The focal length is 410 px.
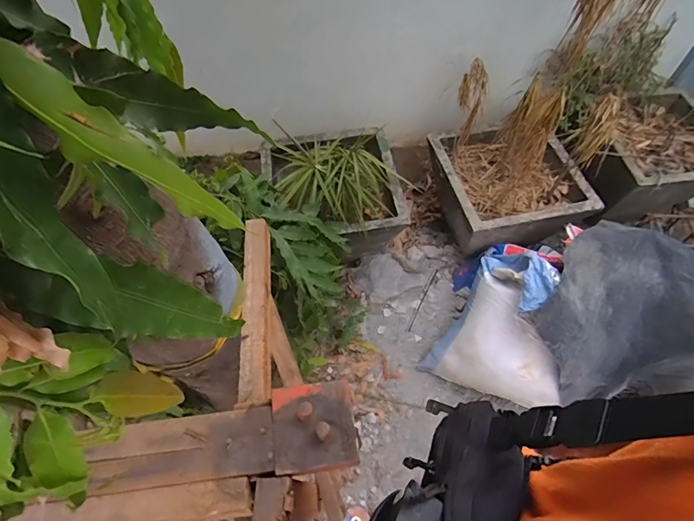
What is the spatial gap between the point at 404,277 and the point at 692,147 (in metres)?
1.097

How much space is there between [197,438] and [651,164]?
5.198 ft

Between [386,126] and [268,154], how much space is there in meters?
0.693

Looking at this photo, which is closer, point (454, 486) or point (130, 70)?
point (130, 70)

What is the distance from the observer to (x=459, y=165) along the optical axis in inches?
58.68

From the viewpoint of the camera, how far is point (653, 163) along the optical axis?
1.393 meters

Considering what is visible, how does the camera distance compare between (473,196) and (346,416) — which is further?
(473,196)

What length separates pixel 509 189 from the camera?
1.407 metres

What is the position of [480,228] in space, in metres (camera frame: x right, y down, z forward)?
(0.417, -0.099, 1.291)

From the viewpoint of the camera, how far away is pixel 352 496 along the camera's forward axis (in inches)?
49.81

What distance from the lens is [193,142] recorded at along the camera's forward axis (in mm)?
1721

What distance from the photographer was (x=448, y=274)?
1.575 metres

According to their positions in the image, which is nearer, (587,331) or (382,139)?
(587,331)

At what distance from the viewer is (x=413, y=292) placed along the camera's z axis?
1.528m

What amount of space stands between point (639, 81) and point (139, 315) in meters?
1.837

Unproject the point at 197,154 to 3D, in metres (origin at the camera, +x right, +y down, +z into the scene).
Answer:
(-0.626, -0.445, 1.739)

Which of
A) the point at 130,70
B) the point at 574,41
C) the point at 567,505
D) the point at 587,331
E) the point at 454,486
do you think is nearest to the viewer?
the point at 130,70

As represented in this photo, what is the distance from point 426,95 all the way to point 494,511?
156.1cm

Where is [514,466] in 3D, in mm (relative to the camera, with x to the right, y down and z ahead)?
(151, 186, 374)

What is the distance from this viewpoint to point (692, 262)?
1180mm

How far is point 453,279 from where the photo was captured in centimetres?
157.0

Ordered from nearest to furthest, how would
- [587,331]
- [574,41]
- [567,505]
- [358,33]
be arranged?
[567,505] → [587,331] → [574,41] → [358,33]

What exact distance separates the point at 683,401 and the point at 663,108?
1.764 meters
